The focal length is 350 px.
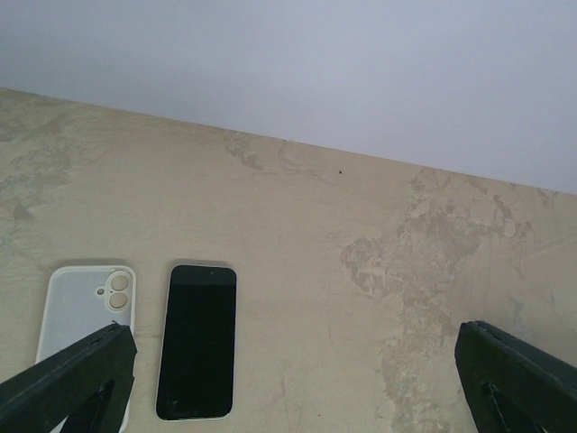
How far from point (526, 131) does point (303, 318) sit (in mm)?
428

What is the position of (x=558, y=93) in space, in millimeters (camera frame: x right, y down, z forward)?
(345, -159, 447)

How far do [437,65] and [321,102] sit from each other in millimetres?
141

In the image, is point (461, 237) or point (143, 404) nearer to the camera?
point (143, 404)

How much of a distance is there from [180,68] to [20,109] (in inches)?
7.59

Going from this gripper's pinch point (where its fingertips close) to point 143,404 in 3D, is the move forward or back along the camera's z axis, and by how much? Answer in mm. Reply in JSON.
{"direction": "forward", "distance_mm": 218}

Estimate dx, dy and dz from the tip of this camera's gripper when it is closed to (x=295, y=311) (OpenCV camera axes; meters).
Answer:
(0.005, 0.073, 0.305)

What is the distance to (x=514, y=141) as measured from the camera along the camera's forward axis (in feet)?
1.759

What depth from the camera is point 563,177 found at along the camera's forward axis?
2.092 ft

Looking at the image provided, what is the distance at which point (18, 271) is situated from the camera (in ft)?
1.079

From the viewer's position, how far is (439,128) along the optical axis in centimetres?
50.3

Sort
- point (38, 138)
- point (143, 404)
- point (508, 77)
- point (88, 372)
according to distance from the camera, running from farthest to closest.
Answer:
1. point (508, 77)
2. point (38, 138)
3. point (143, 404)
4. point (88, 372)

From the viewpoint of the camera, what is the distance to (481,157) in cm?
57.3

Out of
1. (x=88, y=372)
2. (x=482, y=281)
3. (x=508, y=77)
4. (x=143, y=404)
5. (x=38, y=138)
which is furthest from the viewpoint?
(x=482, y=281)

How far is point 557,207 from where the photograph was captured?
660mm

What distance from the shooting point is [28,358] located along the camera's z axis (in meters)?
0.302

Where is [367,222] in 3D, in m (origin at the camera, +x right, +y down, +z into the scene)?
(0.108, 0.007, 0.493)

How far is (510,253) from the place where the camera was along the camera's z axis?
560mm

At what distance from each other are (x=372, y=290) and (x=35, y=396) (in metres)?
0.417

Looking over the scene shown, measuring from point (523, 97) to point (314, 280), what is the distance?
35.9 centimetres

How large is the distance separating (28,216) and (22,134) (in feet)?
0.337

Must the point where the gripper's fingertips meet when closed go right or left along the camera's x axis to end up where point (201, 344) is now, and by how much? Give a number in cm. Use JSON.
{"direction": "left", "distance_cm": 8.8}

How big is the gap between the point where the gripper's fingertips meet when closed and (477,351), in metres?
0.045

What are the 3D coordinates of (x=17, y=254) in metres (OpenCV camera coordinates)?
(-0.262, 0.036, 0.335)

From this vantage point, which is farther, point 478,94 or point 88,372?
point 478,94

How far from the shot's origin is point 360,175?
52.8 centimetres

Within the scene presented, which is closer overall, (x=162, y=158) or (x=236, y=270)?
(x=236, y=270)
